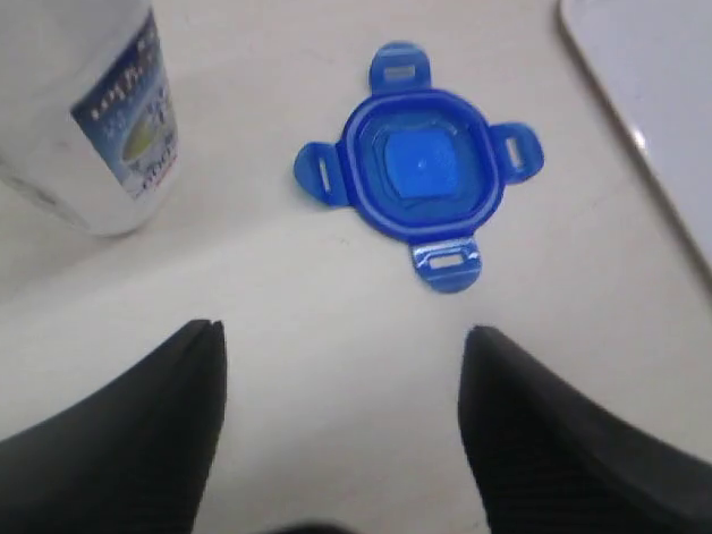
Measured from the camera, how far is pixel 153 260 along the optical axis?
0.24 metres

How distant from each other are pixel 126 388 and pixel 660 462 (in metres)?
0.07

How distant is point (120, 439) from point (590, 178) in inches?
10.94

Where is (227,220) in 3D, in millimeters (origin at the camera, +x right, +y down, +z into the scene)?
(-59, -21, 254)

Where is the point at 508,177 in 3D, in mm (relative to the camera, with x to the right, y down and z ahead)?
(78, -46, 284)

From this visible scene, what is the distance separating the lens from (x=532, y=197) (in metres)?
0.28

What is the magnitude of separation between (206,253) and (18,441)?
0.18 meters

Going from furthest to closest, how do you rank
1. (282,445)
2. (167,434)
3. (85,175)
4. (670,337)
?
(670,337) → (282,445) → (85,175) → (167,434)

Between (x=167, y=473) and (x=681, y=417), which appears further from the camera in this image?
(x=681, y=417)

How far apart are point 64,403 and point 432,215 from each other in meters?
0.18

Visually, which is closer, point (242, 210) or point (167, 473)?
point (167, 473)

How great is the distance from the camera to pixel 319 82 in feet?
0.92

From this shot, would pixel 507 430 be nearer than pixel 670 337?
Yes

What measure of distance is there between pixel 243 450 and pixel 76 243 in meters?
0.11

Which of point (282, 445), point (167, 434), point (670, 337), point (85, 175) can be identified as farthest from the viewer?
point (670, 337)

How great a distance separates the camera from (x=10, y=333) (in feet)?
0.75

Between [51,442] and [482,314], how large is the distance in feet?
0.72

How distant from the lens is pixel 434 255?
265mm

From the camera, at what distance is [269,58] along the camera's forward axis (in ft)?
0.91

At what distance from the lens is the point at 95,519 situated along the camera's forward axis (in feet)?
0.20

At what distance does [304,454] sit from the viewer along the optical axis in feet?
0.78

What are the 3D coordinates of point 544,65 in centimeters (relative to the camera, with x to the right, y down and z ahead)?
(10.4, -11.1, 30.6)

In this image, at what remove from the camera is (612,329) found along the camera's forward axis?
274mm
